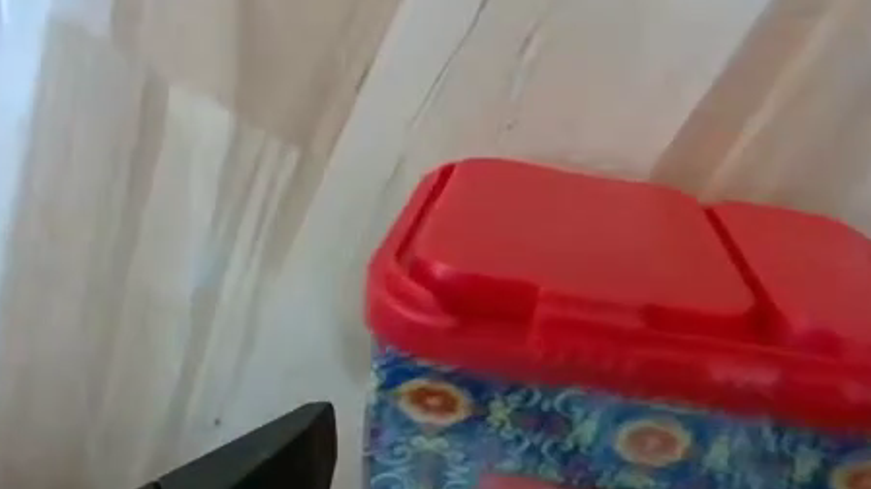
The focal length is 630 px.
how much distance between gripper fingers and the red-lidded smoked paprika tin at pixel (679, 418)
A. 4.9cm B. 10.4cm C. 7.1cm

A. 4.9cm

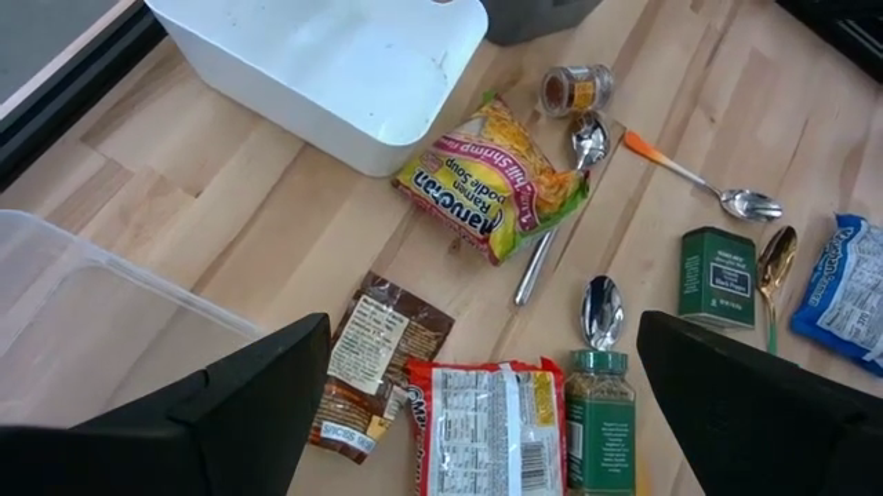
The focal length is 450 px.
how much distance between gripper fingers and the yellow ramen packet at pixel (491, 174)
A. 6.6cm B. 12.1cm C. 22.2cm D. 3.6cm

C. 22.2cm

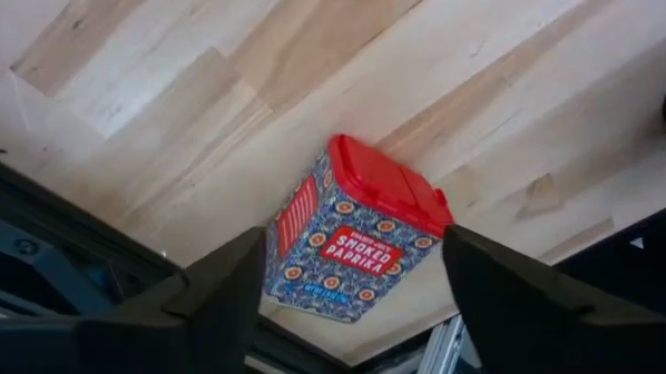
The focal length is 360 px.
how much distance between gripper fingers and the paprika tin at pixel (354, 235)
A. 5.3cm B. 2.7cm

A. 5.3cm

